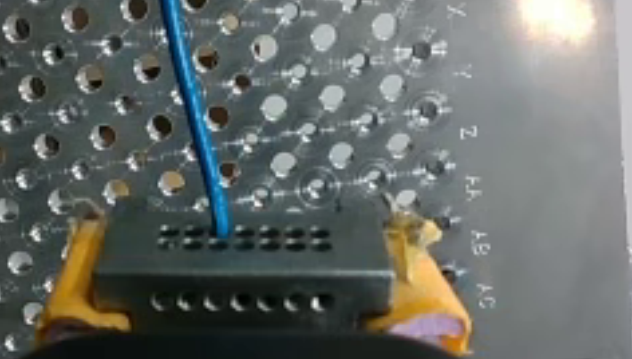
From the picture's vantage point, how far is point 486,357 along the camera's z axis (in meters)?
0.30

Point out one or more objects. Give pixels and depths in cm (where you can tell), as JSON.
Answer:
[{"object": "blue cable", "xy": [178, 44]}, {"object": "black connector", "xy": [239, 255], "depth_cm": 11.7}]

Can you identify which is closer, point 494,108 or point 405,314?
point 405,314

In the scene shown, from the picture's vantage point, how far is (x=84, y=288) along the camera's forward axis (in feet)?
0.38

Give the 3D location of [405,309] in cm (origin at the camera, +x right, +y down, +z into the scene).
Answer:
(1.3, 1.9, 11.8)

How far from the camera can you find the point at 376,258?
11.7 cm

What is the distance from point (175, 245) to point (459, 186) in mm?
178

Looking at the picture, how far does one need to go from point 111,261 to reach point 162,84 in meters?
0.16

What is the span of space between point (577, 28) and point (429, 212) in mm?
76

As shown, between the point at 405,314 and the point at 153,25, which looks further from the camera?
the point at 153,25

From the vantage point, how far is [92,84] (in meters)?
0.27

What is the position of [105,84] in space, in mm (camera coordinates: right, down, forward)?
(-71, -32, 266)

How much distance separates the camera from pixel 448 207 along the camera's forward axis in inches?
11.14

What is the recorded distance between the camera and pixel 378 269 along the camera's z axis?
115 mm

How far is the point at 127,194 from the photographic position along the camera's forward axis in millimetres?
277

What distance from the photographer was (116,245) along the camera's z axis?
118 millimetres
